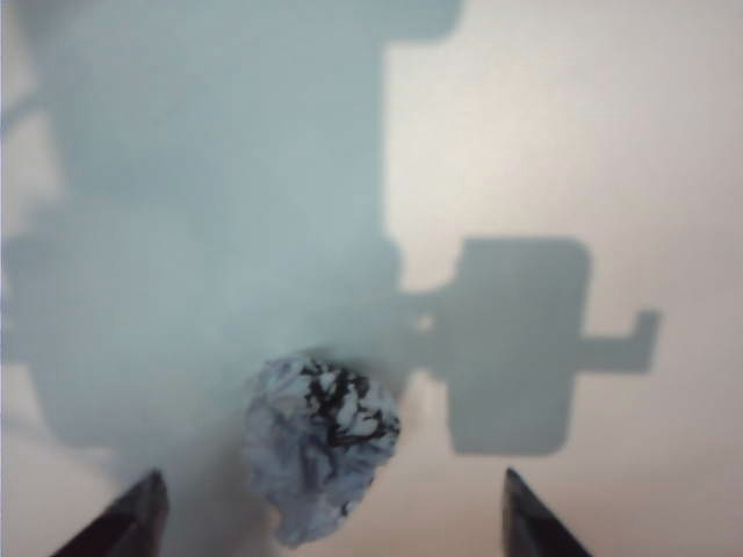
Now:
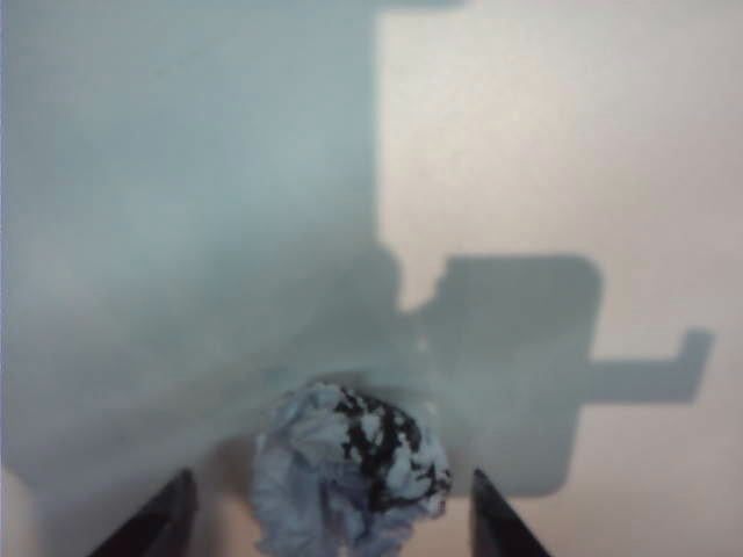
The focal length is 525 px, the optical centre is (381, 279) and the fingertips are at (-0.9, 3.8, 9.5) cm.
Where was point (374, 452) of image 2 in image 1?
[328, 399]
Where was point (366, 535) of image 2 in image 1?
[333, 475]
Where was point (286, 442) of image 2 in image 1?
[266, 403]
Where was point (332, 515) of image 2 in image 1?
[309, 463]
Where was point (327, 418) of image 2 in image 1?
[295, 378]
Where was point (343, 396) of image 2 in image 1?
[310, 363]
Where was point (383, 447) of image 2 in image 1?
[335, 395]
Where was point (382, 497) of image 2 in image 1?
[337, 434]
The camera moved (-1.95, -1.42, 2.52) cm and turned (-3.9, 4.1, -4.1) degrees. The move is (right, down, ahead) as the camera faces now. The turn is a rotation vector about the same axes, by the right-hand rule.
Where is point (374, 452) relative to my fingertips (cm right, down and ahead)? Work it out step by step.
Same point in image 1: (328, 399)
Lens distortion: small
With the camera's turn undone = (328, 399) rotated by (3.9, -4.1, 4.1) degrees = (283, 358)
Parallax in y = 358 - 452 = -94 px
Pixels from centre = 358 - 279 = 79 px
Depth = (focal length · move down - pixels from centre · move ahead) / parallax = (525 · (-1.42) - 79 · 2.52) / (-94) = (-745.5 - 199.08) / (-94) = -944.58 / (-94) = 10.0 cm
Right of the camera = (x - centre x) · depth / focal length = (374 - 381) · 10.0 / 525 = -0.1 cm
Down from the camera = (y - centre y) · depth / focal length = (452 - 279) · 10.0 / 525 = 3.3 cm
Offset = (right, down, depth) - fingertips = (-0.1, 3.3, 10.0) - (-0.9, 3.8, 9.5) = (0.8, -0.5, 0.5) cm
Between the fingers? maybe
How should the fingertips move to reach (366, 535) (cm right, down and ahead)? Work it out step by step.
Same point in image 1: (333, 475)
Lens distortion: small
With the camera's turn undone = (333, 475) rotated by (3.9, -4.1, 4.1) degrees = (284, 432)
Parallax in y = 432 - 535 = -103 px
Pixels from centre = 432 - 279 = 153 px
Depth = (focal length · move down - pixels from centre · move ahead) / parallax = (525 · (-1.42) - 153 · 2.52) / (-103) = (-745.5 - 385.56) / (-103) = -1131.06 / (-103) = 11.0 cm
Right of the camera = (x - centre x) · depth / focal length = (366 - 381) · 11.0 / 525 = -0.3 cm
Down from the camera = (y - centre y) · depth / focal length = (535 - 279) · 11.0 / 525 = 5.4 cm
Offset = (right, down, depth) - fingertips = (-0.3, 5.4, 11.0) - (-0.9, 3.8, 9.5) = (0.6, 1.6, 1.5) cm
Between the fingers? no
